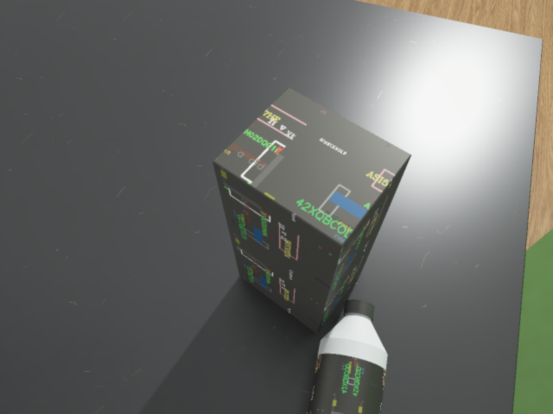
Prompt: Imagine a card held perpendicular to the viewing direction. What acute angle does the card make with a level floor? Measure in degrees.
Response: About 30 degrees

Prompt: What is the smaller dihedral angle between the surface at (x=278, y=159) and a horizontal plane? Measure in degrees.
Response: About 0 degrees

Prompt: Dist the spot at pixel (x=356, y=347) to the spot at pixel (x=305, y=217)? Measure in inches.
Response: About 7 in

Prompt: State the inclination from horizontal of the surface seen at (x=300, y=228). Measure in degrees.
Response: About 90 degrees

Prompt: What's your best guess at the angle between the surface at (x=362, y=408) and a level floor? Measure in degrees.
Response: About 22 degrees

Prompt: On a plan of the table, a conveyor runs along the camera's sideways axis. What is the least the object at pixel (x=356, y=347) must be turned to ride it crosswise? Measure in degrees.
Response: About 15 degrees

